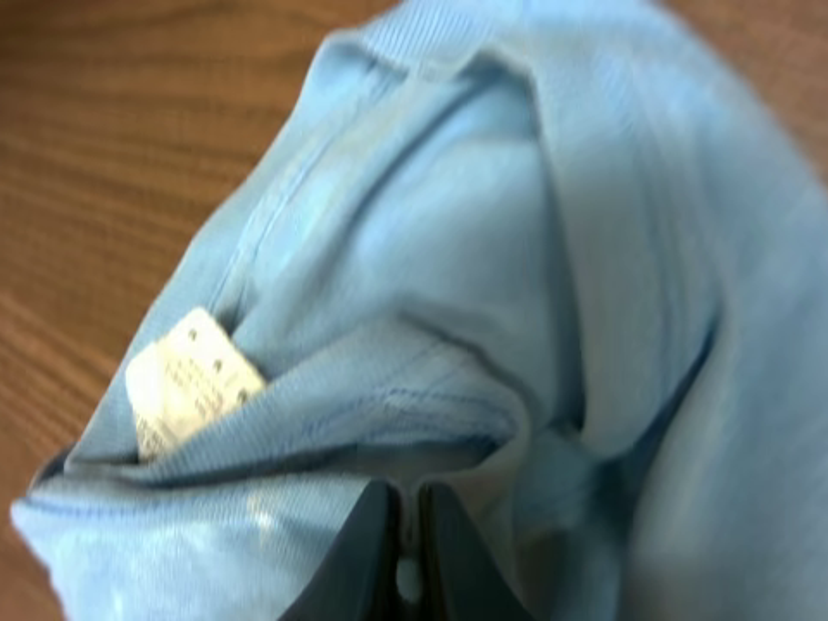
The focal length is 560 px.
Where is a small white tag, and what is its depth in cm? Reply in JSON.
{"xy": [192, 378], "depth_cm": 12.6}
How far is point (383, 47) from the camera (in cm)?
13.4
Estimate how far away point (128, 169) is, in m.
0.181
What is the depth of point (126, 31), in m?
0.183
